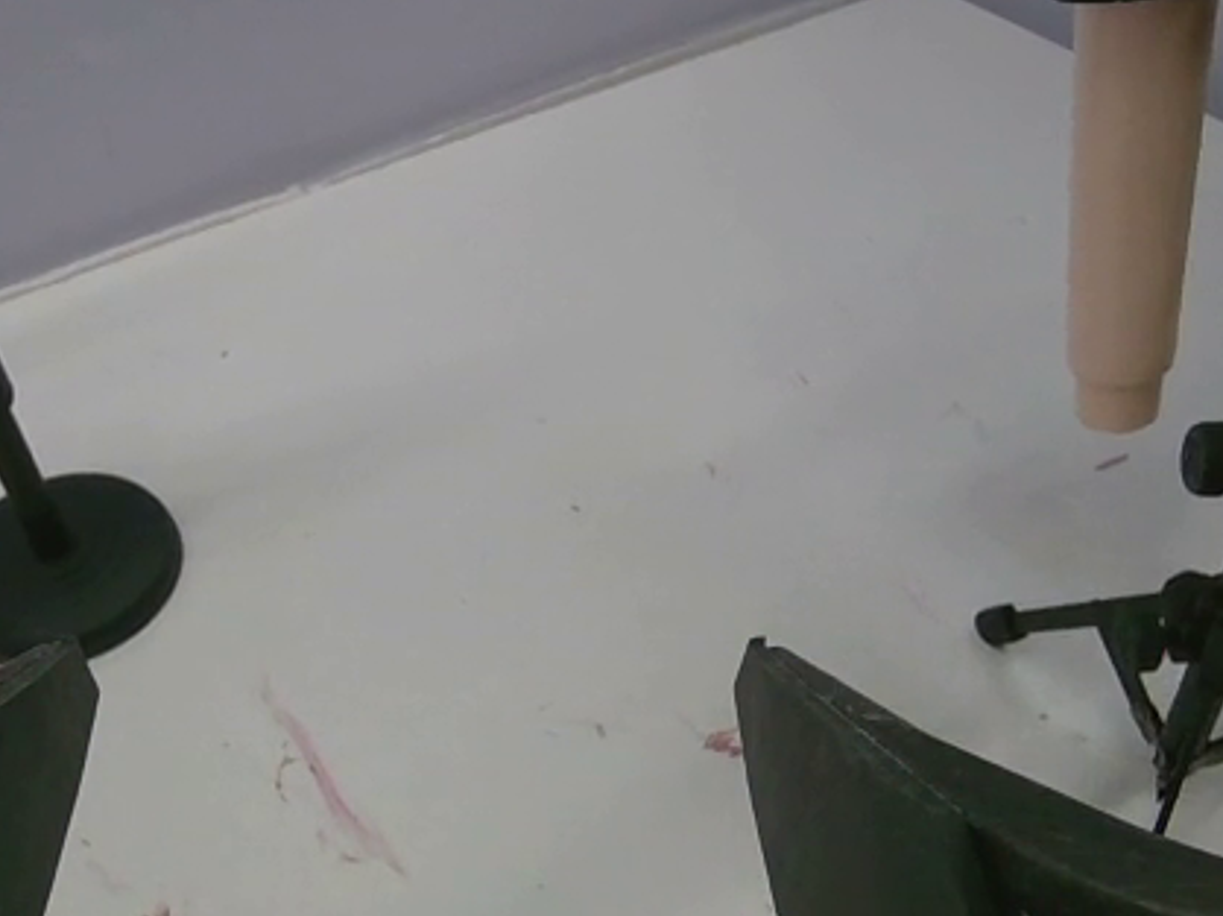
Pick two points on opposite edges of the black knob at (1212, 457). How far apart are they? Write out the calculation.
Real span ≈ 2.1 cm
Edge pixels: (1212, 422), (1212, 496)
Apparent span = 496 - 422 = 74 px
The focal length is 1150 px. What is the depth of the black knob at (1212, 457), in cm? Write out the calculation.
Distance from the camera = focal length · real span / apparent span = 1150 · 2.1 / 74 = 32.6 cm
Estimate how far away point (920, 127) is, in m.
0.758
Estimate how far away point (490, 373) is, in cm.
62.0
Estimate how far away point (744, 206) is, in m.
0.709
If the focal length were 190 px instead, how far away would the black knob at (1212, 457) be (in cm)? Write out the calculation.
Distance from the camera = focal length · real span / apparent span = 190 · 2.1 / 74 = 5.4 cm
